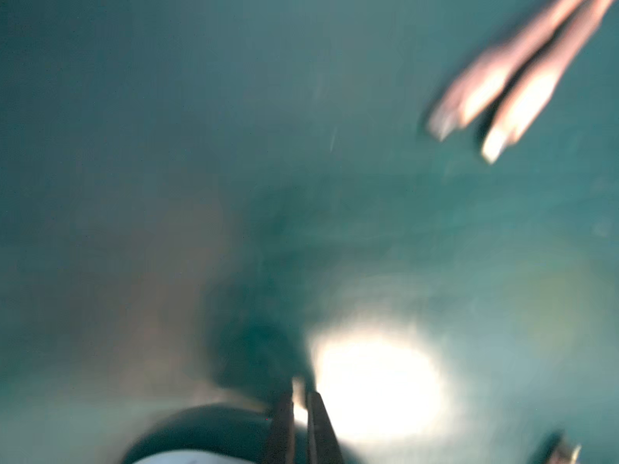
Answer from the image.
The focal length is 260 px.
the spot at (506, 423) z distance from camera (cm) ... 10.4
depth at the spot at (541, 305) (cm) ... 9.6
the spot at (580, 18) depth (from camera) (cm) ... 7.8
